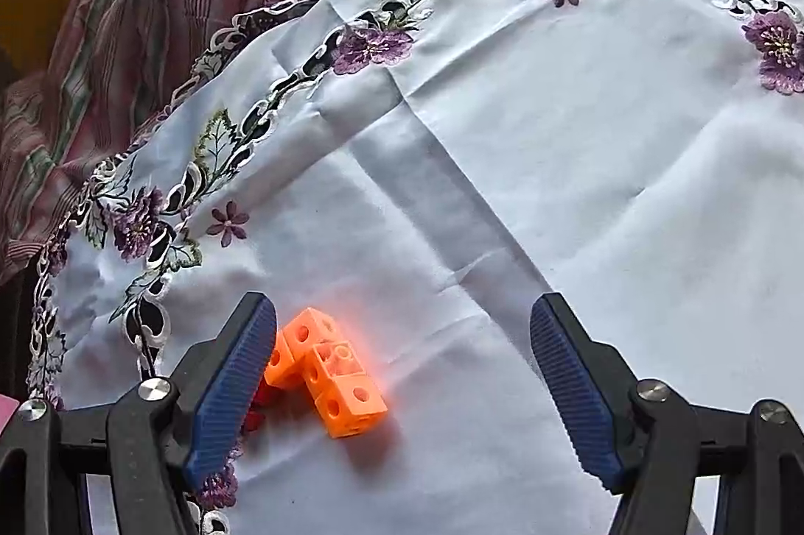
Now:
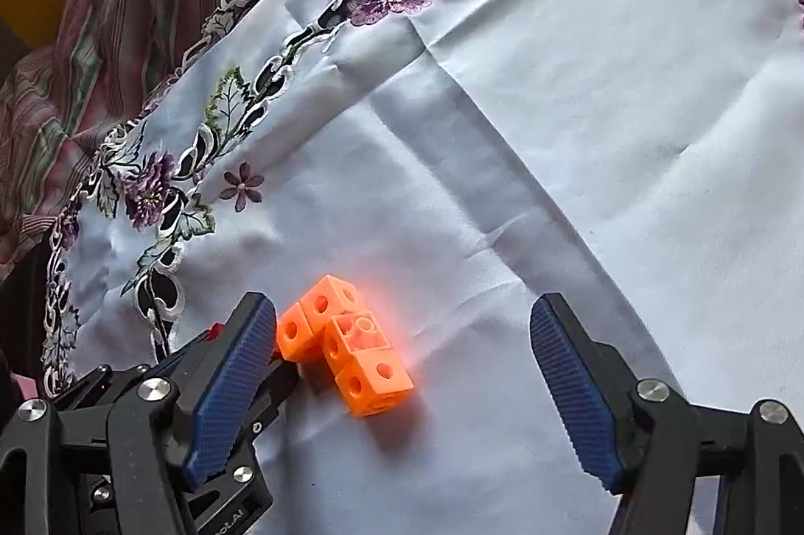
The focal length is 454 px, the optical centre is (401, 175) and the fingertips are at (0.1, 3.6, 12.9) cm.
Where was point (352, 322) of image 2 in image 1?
[331, 350]
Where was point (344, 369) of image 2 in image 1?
[323, 393]
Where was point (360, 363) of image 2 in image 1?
[338, 387]
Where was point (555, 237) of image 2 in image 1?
[518, 274]
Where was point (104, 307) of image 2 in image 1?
[91, 333]
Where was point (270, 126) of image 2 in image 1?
[256, 168]
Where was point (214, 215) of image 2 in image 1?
[201, 249]
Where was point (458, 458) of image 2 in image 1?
[428, 474]
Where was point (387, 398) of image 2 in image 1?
[363, 420]
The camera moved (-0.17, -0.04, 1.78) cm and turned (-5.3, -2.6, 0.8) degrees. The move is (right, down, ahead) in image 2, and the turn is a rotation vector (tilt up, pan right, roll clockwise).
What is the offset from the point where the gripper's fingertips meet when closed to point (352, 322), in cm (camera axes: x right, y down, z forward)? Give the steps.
Same point in image 1: (331, 350)
Lens distortion: too large to triangulate
Depth ~ 17.9 cm
Right of the camera ~ -2.0 cm
Down from the camera ~ 6.1 cm
From the fingertips = (right, down, depth) - fingertips = (-2.0, 6.1, 17.9) - (0.1, 3.6, 12.9) = (-2.1, 2.5, 5.0) cm
Between the fingers? no
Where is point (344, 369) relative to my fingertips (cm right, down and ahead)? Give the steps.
Same point in image 1: (323, 393)
Lens distortion: too large to triangulate
Depth ~ 16.7 cm
Right of the camera ~ -2.3 cm
Down from the camera ~ 7.7 cm
From the fingertips = (right, down, depth) - fingertips = (-2.3, 7.7, 16.7) - (0.1, 3.6, 12.9) = (-2.4, 4.1, 3.8) cm
Between the fingers? no
